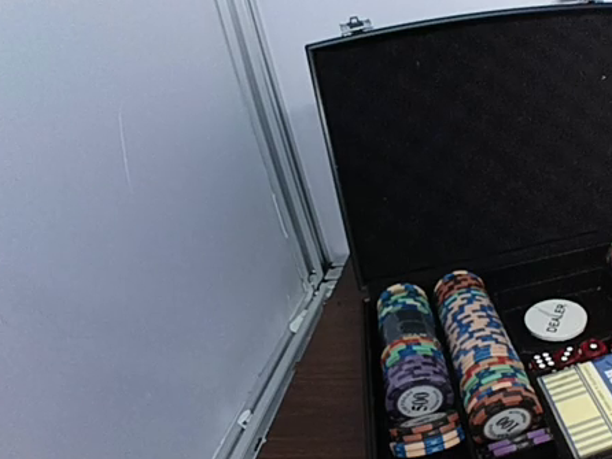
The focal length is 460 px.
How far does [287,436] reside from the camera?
286 millimetres

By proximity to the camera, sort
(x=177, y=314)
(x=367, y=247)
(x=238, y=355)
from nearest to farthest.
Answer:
(x=177, y=314), (x=367, y=247), (x=238, y=355)

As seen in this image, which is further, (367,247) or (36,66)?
(367,247)

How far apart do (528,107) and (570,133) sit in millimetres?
41

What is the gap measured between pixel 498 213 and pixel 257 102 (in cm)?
27.2

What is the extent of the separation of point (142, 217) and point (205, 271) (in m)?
0.079

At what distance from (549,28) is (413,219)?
0.672 ft

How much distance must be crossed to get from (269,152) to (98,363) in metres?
0.304

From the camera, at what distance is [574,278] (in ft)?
1.024

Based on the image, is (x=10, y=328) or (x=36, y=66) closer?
(x=10, y=328)

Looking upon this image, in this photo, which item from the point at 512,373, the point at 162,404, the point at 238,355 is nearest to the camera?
the point at 512,373

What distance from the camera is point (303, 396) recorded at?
319 millimetres

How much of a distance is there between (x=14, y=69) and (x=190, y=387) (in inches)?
9.54

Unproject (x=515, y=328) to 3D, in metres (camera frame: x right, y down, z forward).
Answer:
(0.150, 0.070, 0.302)

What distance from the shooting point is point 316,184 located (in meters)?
0.514

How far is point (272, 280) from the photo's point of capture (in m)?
0.467

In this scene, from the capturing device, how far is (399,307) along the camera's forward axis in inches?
12.14

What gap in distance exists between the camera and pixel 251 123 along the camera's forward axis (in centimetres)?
47.2

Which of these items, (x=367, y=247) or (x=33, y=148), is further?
(x=367, y=247)

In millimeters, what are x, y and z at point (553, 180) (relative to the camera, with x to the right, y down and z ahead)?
(199, -43, 336)

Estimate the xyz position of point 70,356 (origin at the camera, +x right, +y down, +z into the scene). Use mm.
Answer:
(-134, 68, 232)

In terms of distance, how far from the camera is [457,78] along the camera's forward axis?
34.4cm

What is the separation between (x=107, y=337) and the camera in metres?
0.261
